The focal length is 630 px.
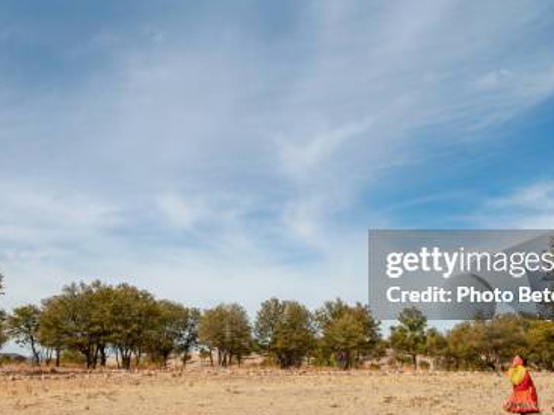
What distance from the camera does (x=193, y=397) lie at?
119ft

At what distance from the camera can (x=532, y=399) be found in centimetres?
2457

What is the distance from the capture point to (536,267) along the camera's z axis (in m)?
43.1

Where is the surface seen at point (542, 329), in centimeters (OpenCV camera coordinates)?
(1433, 655, 3409)

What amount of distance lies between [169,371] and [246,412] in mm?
48878

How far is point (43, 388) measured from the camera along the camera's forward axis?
42.4 metres

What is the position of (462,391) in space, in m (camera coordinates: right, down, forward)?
(11.96, 11.79, 40.99)

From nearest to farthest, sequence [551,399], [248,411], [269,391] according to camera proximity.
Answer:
1. [248,411]
2. [551,399]
3. [269,391]

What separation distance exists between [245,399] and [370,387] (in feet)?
45.5

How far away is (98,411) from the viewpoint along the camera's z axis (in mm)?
28388

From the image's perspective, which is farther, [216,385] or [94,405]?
[216,385]

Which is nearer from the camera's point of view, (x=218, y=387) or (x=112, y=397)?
(x=112, y=397)

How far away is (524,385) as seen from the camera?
24.6 meters

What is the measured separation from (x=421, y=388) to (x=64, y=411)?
25234mm

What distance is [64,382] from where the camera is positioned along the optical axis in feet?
164

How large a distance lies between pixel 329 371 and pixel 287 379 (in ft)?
75.0

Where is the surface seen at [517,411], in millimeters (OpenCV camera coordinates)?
(9206, 7775, 24427)

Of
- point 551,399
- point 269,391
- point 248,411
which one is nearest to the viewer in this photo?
point 248,411

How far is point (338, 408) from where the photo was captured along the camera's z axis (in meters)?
30.0

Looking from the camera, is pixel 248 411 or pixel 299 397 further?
pixel 299 397

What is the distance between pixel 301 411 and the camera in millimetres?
28905

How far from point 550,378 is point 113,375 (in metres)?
41.8

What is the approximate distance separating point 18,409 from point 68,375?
37.8 meters
